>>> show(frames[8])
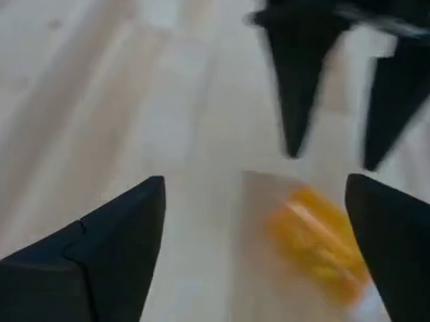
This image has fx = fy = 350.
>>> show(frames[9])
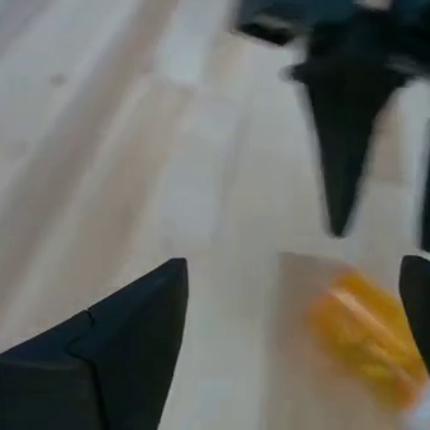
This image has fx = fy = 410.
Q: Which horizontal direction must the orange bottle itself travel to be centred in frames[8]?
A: left
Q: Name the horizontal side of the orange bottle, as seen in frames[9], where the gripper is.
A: left
